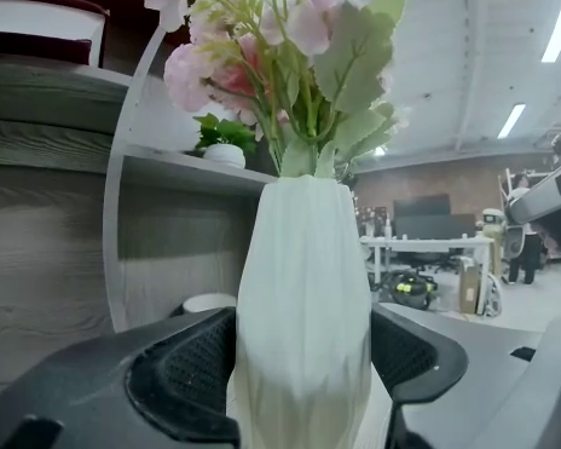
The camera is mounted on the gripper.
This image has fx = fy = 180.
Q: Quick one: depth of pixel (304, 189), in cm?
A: Its depth is about 7.7 centimetres.
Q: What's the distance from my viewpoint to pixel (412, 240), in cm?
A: Close to 187.1 centimetres.
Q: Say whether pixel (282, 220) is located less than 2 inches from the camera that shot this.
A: No
